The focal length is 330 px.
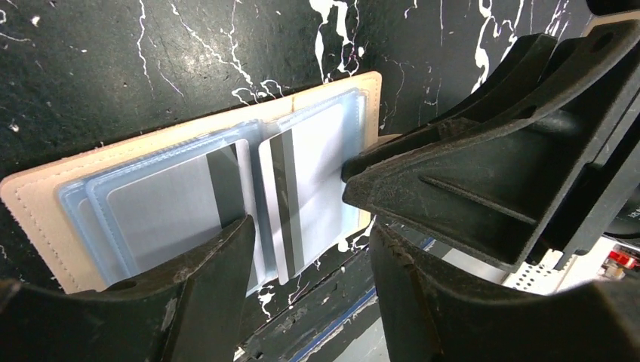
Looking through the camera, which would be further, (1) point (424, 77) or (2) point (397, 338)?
(1) point (424, 77)

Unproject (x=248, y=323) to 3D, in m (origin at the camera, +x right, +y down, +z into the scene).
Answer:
(-0.040, 0.085, 0.198)

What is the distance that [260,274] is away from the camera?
174mm

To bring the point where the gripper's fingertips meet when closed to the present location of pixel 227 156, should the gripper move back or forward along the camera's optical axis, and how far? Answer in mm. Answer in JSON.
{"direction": "back", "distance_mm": 22}

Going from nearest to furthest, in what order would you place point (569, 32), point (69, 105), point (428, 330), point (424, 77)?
point (428, 330)
point (69, 105)
point (424, 77)
point (569, 32)

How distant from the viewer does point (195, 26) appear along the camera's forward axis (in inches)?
4.21

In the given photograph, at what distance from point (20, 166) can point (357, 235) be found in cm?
18.8

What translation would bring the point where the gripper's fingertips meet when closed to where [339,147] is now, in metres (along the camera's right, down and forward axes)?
(0.016, -0.037, 0.023)

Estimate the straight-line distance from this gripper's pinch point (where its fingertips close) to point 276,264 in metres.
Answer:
0.039

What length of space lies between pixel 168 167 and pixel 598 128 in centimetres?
15.3

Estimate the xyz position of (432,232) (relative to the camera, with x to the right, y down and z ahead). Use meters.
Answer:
(0.053, 0.022, 0.145)

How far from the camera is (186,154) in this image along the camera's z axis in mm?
117

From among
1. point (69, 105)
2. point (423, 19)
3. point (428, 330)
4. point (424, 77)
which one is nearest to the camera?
point (428, 330)

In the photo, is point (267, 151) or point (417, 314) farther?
point (267, 151)

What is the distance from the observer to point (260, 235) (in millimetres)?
161

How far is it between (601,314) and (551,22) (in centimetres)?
35.7

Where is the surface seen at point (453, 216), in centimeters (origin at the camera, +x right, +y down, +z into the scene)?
(6.3, 1.4, 14.6)

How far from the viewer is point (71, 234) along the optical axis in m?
0.106

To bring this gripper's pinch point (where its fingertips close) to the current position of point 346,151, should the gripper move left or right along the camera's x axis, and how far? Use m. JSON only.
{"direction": "right", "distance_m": 0.020}

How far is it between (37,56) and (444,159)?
141 millimetres

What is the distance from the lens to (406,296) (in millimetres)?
86

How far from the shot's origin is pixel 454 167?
139 mm

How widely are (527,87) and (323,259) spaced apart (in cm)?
15.2

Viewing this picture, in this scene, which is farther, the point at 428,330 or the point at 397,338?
the point at 397,338

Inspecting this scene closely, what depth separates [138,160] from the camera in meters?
0.109

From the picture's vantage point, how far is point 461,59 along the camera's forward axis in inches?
8.71
